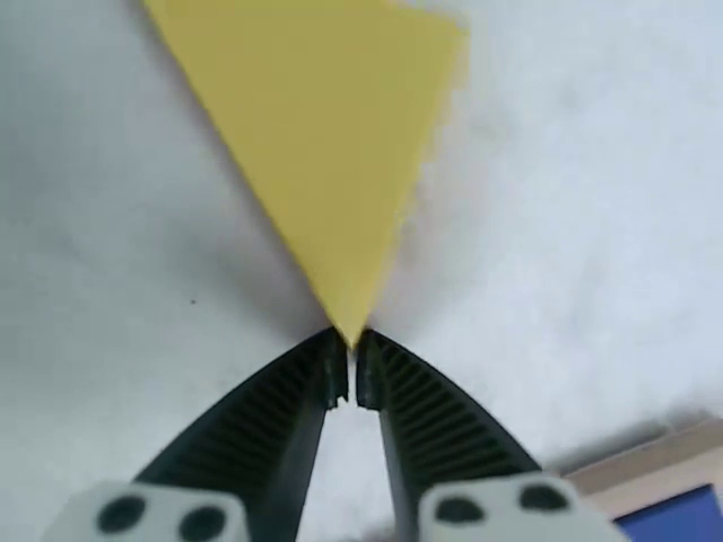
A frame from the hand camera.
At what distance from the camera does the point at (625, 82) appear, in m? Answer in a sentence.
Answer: Relative to the camera, the point at (625, 82) sits at a depth of 0.105 meters.
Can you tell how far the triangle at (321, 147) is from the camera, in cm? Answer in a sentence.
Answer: The distance from the camera to the triangle at (321, 147) is 10.8 centimeters.
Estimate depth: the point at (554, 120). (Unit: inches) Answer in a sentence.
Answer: Measured from the camera, the point at (554, 120) is 4.2 inches away.
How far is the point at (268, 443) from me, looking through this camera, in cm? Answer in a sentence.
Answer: From the viewpoint of this photo, the point at (268, 443) is 9.0 centimeters away.
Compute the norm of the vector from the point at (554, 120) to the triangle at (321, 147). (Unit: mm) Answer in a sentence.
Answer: The 3D distance between the point at (554, 120) and the triangle at (321, 147) comes to 49 millimeters.
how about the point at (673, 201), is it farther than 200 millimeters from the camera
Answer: No
